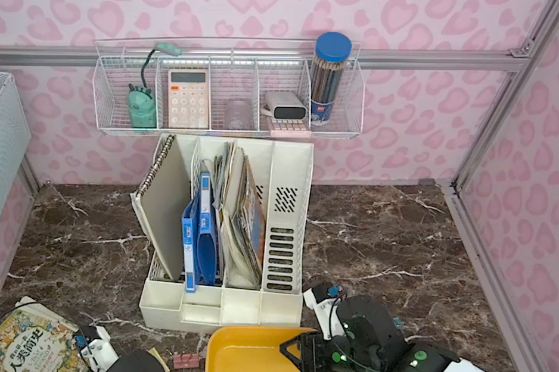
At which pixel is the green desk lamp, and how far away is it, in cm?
(142, 105), 92.6 cm
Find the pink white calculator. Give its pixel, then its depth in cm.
(188, 97), 96.8 cm
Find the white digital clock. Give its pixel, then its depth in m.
(283, 108), 0.902 m
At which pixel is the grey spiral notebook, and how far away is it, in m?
(160, 195), 0.868 m
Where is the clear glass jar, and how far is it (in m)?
(238, 114), 0.972 m
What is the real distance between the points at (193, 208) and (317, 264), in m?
0.359
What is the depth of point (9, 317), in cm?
97.4
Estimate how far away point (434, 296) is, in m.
1.009
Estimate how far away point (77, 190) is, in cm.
123.5
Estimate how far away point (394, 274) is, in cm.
104.4
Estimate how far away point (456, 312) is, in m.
0.982
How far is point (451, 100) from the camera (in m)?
1.077
